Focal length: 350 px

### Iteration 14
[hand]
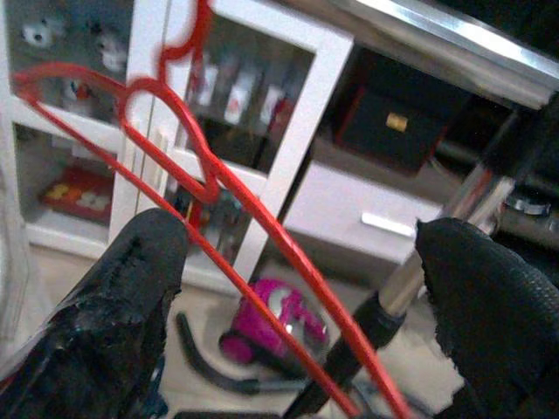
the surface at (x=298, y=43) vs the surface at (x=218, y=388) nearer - The surface at (x=298, y=43)
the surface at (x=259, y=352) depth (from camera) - 928 millimeters
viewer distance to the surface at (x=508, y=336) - 66 millimeters

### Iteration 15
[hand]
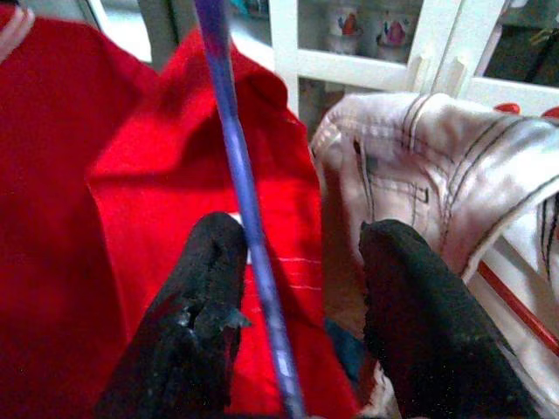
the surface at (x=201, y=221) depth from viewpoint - 91 millimeters
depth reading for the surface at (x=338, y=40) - 779 millimeters
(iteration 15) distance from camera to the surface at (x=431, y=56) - 623 millimeters
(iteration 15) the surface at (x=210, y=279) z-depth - 71 millimeters
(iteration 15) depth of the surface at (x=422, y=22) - 588 millimeters
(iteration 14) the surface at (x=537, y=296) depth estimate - 65 millimeters
